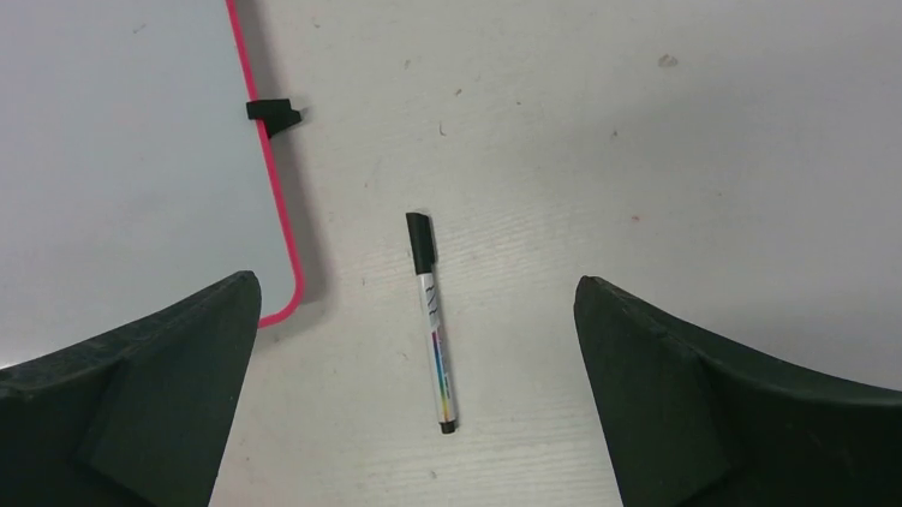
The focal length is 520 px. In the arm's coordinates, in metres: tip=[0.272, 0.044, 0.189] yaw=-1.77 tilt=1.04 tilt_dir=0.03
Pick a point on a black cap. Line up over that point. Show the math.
Black cap: pixel (420, 233)
Spot straight below the gripper: (527, 284)
Offset right in the image ~ -0.068 m
Offset up in the image ~ 0.033 m
Image right, in the arm's axes = (cos(yaw), sin(yaw)) = (cos(-1.77), sin(-1.77)) = (-0.198, -0.980)
Image up, in the arm's axes = (-sin(yaw), cos(yaw)) = (0.980, -0.198)
Move = offset right * image right + offset up * image up = -0.068 * (-0.198, -0.980) + 0.033 * (0.980, -0.198) = (0.046, 0.060) m
Target = tip + move = (0.272, 0.044) + (0.046, 0.060) = (0.318, 0.104) m
Length of the move = sqrt(0.046**2 + 0.060**2) = 0.076 m
Lined up before moving (within 0.02 m)? 0.076 >= 0.02, so no
